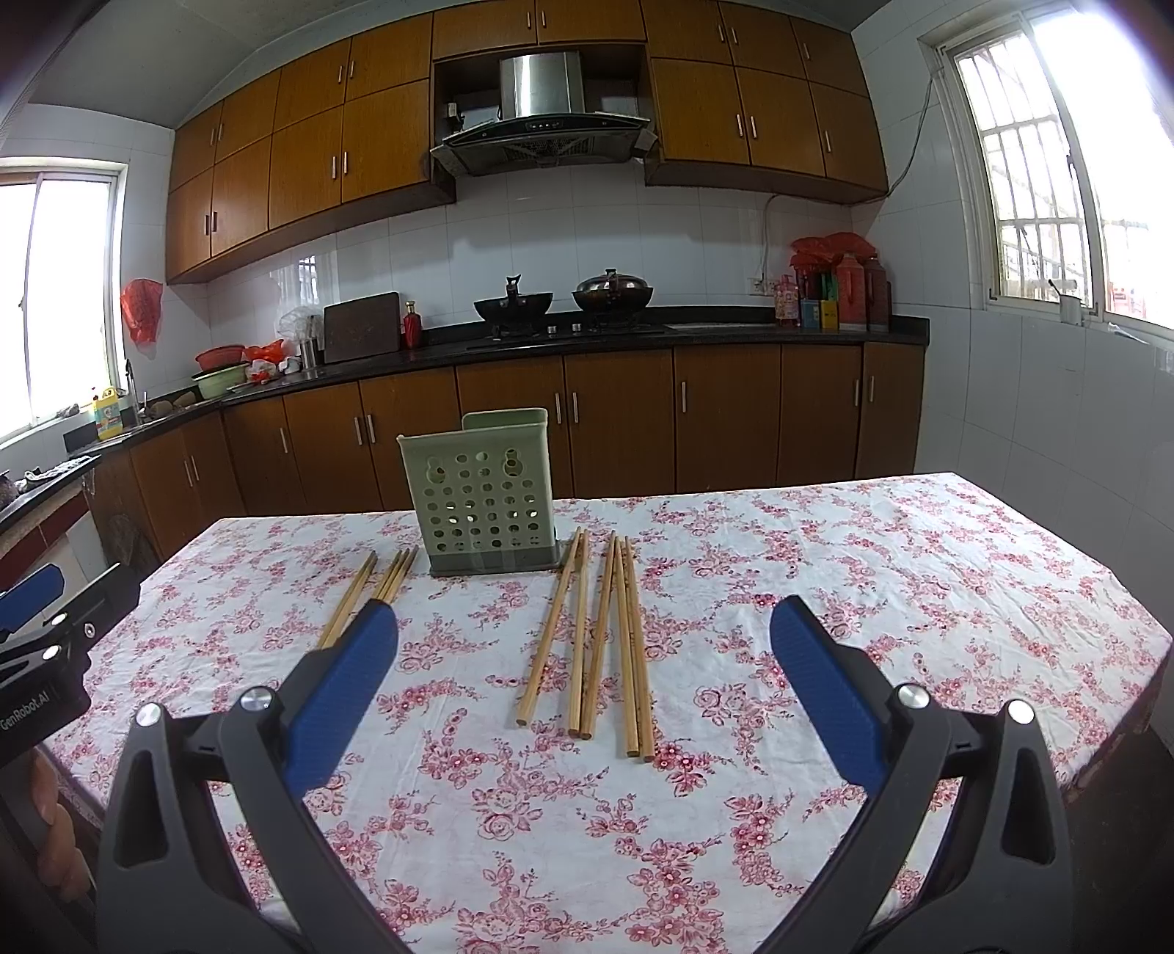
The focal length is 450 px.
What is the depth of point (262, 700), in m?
0.06
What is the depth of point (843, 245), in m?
1.63
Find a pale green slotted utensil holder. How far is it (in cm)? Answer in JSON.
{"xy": [478, 481], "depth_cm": 38.0}
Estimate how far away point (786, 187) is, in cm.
161.7
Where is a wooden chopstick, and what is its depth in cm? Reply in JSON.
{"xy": [527, 704], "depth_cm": 25.7}
